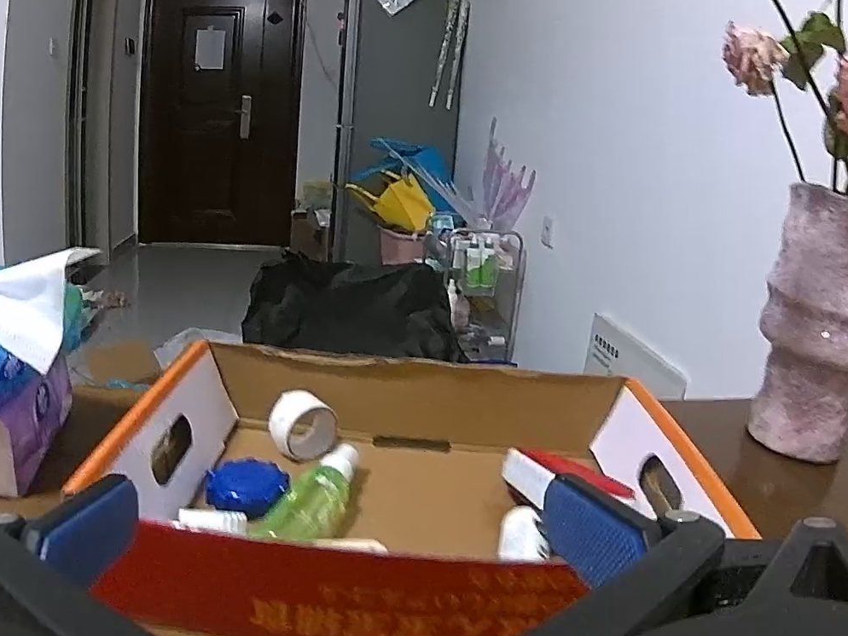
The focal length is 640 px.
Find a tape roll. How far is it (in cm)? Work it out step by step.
Pixel: (300, 421)
Edge pixels: (278, 448), (324, 403)
Size in pixels = sqrt((324 - 278)^2 + (448 - 403)^2) = 64 px
Real size ≈ 4.6 cm
Distance = focal length * real size / size in pixels = 640 * 4.6 / 64 = 46.0 cm
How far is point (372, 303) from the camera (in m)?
1.536
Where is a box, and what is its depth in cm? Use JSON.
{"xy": [432, 429], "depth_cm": 48.2}
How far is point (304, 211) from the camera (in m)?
4.460
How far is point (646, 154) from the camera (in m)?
1.266
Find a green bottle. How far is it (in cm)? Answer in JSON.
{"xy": [310, 513], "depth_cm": 35.2}
